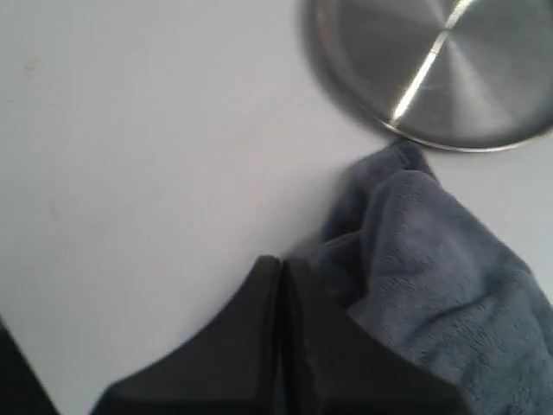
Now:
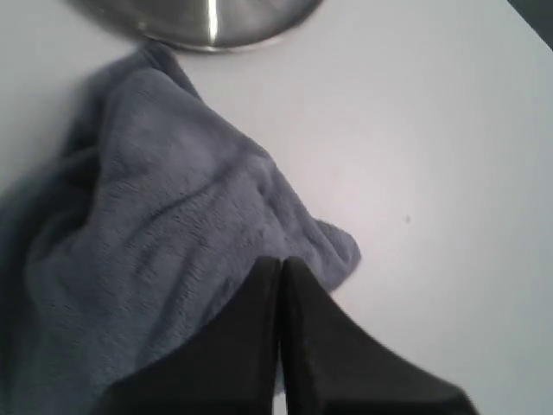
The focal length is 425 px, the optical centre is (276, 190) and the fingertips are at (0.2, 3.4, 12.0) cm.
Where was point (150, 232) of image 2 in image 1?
[430, 335]
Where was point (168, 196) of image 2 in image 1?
[445, 301]
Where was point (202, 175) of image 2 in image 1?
[475, 284]
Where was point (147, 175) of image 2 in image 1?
[423, 275]
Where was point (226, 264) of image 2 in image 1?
[508, 390]
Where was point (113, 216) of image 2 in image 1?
[394, 310]
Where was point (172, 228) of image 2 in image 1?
[451, 336]
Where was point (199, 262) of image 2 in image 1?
[480, 380]
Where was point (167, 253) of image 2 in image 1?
[447, 362]
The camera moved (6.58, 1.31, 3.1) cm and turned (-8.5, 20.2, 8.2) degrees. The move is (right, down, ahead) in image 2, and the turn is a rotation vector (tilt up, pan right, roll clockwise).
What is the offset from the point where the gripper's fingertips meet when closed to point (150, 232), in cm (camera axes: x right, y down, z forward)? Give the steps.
In image 1: (430, 335)
Lens distortion: small
Without the rotation = (430, 335) rotated by (8.5, -20.2, -8.2) degrees = (284, 250)
Disparity in x = 284 - 150 = 134 px
Pixels from centre = 284 - 276 = 8 px
Depth = (focal length × move right - pixels from centre × move ahead) / disparity = (425 × 6.58 - 8 × 3.1) / 134 = (2796.5 - 24.8) / 134 = 2771.7 / 134 = 20.7 cm
Right of the camera = (x - centre x) × depth / focal length = (150 - 276) × 20.7 / 425 = -6.1 cm
Down from the camera = (y - centre y) × depth / focal length = (232 - 190) × 20.7 / 425 = 2.0 cm
From the fingertips = (right, down, depth) - fingertips = (-6.1, 2.0, 20.7) - (0.2, 3.4, 12.0) = (-6.3, -1.4, 8.7) cm
Would the fingertips close on that exact spot? no
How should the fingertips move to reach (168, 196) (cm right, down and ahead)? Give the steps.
In image 1: (445, 301)
Lens distortion: small
Without the rotation = (445, 301) rotated by (8.5, -20.2, -8.2) degrees = (294, 217)
Disparity in x = 294 - 168 = 126 px
Pixels from centre = 294 - 276 = 18 px
Depth = (focal length × move right - pixels from centre × move ahead) / disparity = (425 × 6.58 - 18 × 3.1) / 126 = (2796.5 - 55.8) / 126 = 2740.7 / 126 = 21.8 cm
Right of the camera = (x - centre x) × depth / focal length = (168 - 276) × 21.8 / 425 = -5.5 cm
Down from the camera = (y - centre y) × depth / focal length = (196 - 190) × 21.8 / 425 = 0.3 cm
From the fingertips = (right, down, depth) - fingertips = (-5.5, 0.3, 21.8) - (0.2, 3.4, 12.0) = (-5.7, -3.1, 9.8) cm
Would the fingertips close on that exact spot? no
